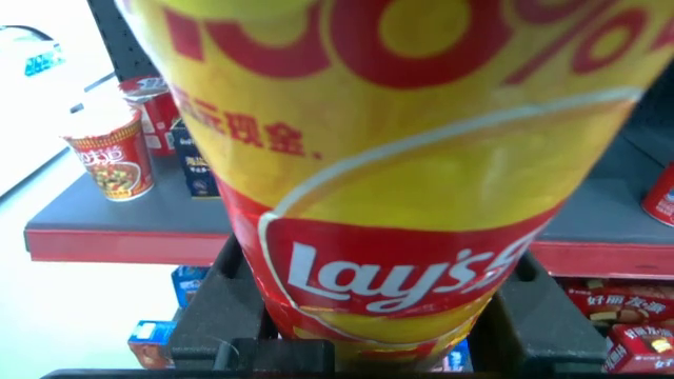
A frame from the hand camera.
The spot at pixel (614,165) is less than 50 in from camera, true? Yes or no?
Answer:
Yes.
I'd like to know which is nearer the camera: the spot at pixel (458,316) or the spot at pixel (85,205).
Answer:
The spot at pixel (458,316).
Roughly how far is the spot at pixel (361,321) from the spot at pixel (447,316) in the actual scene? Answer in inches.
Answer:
About 0.6 in.
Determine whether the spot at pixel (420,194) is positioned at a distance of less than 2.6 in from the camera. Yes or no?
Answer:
Yes.
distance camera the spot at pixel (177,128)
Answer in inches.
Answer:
About 15.7 in.
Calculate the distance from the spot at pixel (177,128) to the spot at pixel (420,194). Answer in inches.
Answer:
About 16.1 in.
